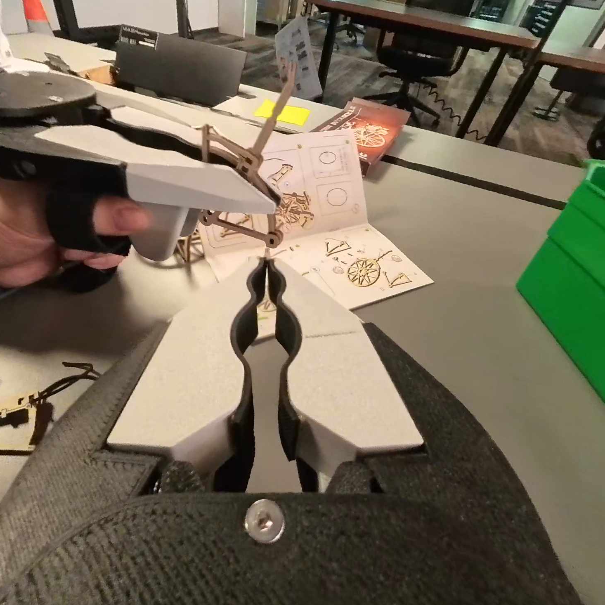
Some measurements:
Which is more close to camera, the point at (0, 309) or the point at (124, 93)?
The point at (0, 309)
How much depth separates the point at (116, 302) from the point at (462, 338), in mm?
39 millimeters
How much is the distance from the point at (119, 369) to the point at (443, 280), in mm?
264 millimeters
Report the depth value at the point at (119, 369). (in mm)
78 millimeters
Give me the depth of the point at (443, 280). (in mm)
287 millimeters
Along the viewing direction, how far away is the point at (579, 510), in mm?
181 millimeters
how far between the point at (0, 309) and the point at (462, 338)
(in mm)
304 millimeters
